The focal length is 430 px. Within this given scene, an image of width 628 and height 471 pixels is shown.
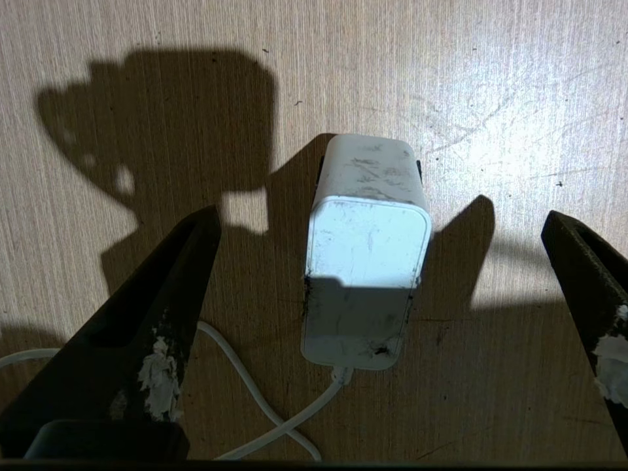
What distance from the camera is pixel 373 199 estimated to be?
0.10m

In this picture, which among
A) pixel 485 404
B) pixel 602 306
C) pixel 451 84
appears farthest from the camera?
pixel 485 404

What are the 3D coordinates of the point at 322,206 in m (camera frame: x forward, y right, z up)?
(0.099, 0.002, 0.007)

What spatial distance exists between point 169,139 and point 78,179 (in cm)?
3.8

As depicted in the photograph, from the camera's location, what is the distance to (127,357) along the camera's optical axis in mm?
79

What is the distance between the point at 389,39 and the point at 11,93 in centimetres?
13.2

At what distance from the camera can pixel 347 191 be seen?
100 mm

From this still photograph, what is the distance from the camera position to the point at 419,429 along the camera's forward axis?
0.18 meters

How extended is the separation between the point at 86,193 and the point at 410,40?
0.420 ft

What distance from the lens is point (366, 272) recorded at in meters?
0.10

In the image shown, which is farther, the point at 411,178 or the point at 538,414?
the point at 538,414

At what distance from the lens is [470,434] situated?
181 millimetres

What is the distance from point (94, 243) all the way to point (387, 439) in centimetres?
14.7

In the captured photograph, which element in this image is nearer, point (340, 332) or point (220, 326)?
point (340, 332)

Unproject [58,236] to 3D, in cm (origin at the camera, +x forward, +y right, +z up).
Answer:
(16.8, -9.6, 0.0)

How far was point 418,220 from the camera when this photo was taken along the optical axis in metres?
0.10

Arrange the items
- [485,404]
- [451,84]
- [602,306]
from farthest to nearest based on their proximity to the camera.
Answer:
[485,404] → [451,84] → [602,306]

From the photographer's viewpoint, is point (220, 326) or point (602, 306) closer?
point (602, 306)

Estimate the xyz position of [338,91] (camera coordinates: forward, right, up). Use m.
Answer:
(0.146, 0.009, 0.050)

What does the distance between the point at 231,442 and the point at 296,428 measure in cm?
3.1

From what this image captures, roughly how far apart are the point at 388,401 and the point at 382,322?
0.09 meters

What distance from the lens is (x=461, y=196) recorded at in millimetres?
154

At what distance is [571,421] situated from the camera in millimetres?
173
